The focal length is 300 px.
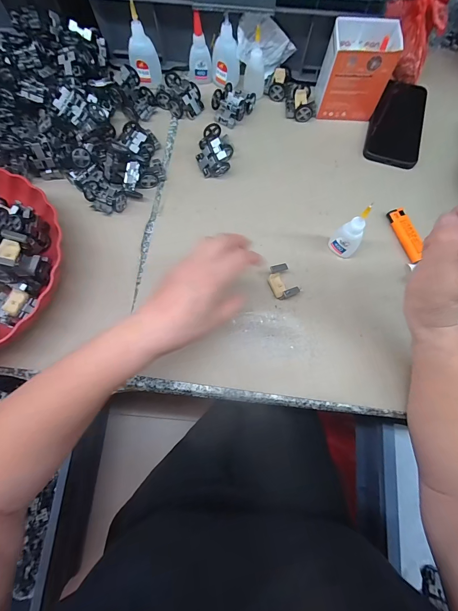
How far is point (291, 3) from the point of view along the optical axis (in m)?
0.392

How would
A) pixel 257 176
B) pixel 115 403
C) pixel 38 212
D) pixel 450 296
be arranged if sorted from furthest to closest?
pixel 115 403 → pixel 257 176 → pixel 38 212 → pixel 450 296

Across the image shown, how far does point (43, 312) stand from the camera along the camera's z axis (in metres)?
0.352

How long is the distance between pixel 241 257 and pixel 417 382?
22.7 centimetres

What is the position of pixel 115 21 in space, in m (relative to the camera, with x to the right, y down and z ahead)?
(-0.168, -0.419, 0.442)

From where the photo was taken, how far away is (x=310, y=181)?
43.3 centimetres

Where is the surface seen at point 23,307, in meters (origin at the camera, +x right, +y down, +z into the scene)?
(-0.235, 0.003, 0.347)

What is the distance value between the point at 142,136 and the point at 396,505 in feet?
2.104

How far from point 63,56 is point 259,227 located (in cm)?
35.9

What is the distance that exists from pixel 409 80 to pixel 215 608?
2.270ft

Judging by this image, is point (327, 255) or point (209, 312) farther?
point (327, 255)

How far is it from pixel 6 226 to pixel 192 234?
0.211 meters

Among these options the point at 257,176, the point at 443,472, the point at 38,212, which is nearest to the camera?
the point at 443,472

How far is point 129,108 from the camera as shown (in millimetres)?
443

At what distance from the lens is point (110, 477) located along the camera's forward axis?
1.021 meters

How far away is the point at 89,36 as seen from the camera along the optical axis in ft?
1.439

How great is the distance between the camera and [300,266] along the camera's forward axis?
392mm

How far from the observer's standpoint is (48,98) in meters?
0.417

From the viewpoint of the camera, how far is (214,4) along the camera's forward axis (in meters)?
0.395

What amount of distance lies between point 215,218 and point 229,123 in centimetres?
16.6

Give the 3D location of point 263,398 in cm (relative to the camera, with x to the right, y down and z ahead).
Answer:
(4.0, 10.6, 34.0)

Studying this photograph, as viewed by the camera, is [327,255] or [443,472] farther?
[327,255]

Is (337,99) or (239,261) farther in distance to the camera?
(337,99)
